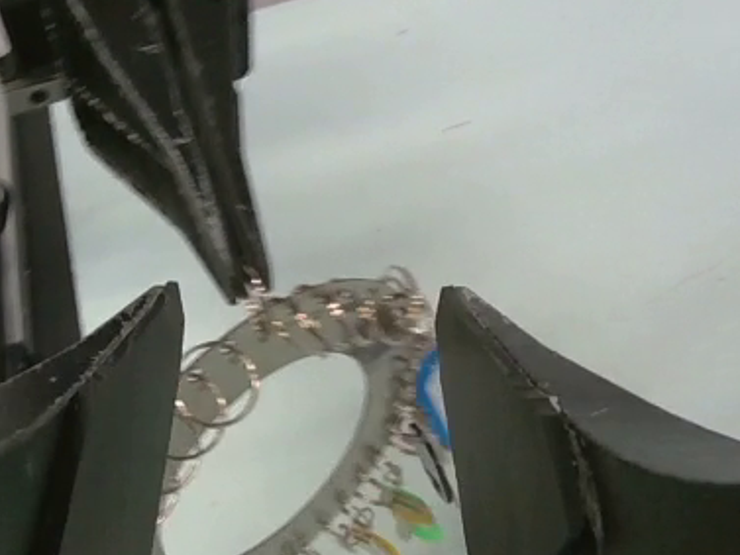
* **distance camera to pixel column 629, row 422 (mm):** 86
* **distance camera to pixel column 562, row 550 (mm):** 77
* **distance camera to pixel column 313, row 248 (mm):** 545
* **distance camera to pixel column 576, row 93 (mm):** 628
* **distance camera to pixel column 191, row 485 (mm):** 442
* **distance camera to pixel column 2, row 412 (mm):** 85
